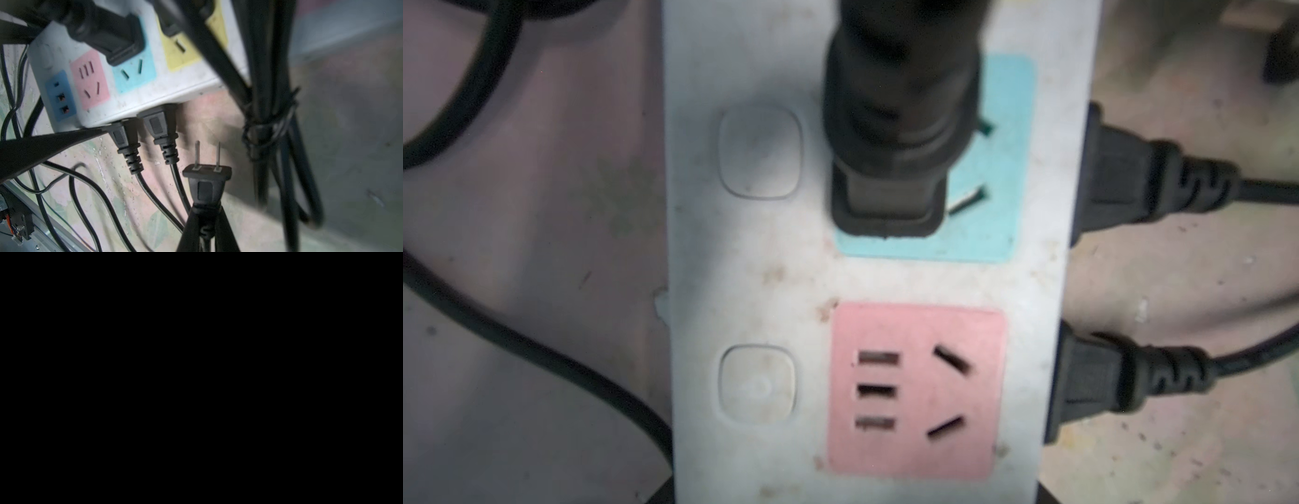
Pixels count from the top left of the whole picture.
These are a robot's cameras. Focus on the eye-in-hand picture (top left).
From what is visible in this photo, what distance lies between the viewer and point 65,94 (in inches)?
4.20

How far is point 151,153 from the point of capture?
0.435 ft

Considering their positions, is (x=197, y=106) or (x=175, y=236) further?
(x=175, y=236)

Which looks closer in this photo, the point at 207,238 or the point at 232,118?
the point at 207,238

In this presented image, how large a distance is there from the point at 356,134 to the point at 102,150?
21.4cm

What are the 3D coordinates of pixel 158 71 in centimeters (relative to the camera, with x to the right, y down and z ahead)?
(-2.3, -2.9, 7.5)

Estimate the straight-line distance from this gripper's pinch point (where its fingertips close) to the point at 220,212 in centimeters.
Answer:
2.0

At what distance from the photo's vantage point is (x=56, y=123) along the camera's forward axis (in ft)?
0.38

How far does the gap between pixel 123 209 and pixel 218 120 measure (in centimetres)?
15.2

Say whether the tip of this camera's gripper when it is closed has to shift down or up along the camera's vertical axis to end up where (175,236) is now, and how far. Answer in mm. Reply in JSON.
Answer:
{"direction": "down", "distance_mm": 48}

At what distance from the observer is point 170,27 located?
0.06 meters

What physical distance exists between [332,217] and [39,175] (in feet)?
1.26

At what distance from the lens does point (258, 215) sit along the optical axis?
10.3 centimetres

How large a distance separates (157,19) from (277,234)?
14.5cm

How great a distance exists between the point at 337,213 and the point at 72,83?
0.633 feet

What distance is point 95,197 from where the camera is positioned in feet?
0.60

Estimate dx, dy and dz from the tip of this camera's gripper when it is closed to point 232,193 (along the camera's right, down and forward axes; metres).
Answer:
(0.022, -0.005, 0.013)

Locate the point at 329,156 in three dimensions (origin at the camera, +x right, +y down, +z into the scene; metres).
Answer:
(0.073, 0.014, 0.081)

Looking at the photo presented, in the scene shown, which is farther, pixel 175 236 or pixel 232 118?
pixel 175 236

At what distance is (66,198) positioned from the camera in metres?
0.21

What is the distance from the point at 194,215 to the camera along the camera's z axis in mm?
80

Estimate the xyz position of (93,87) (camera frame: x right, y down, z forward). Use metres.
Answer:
(-0.074, -0.026, 0.095)

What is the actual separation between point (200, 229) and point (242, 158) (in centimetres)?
5.0

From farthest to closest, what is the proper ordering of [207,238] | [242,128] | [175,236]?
1. [175,236]
2. [242,128]
3. [207,238]

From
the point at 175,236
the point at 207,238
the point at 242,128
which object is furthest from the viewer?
the point at 175,236

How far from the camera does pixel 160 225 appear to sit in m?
0.14

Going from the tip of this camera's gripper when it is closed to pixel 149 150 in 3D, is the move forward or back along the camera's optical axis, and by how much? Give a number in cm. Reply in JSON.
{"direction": "forward", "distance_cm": 3.8}
